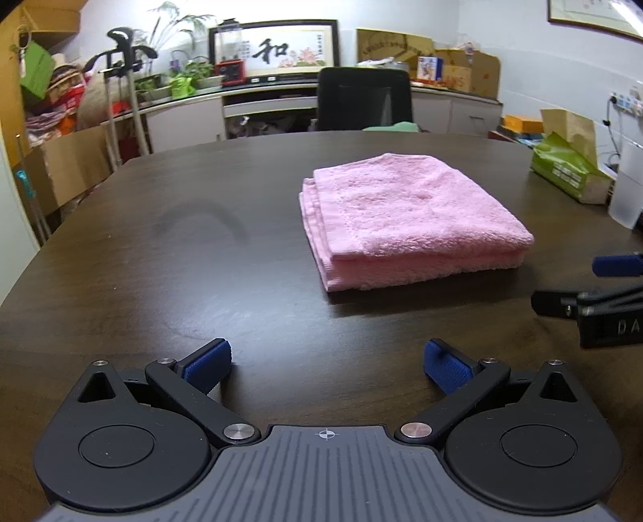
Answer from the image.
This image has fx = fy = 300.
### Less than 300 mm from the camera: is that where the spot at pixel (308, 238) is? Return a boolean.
true

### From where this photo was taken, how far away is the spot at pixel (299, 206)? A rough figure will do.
290 mm

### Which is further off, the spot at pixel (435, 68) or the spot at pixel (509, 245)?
the spot at pixel (435, 68)

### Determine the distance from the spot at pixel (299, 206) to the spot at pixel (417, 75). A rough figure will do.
1885 mm

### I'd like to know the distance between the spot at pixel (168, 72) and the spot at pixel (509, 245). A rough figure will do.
2019 mm

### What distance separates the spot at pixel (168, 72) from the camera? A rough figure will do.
1340 mm

